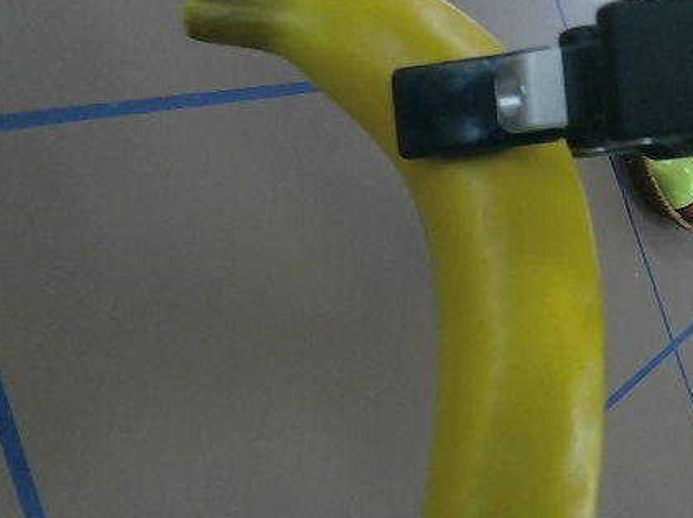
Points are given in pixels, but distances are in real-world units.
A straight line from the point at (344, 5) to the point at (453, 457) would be 12.0 centimetres long.
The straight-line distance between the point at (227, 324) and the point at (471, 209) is 36.5 centimetres.
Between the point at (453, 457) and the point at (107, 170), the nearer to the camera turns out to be the point at (453, 457).
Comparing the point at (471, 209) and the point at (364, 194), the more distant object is the point at (364, 194).
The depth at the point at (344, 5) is 20.2 centimetres.
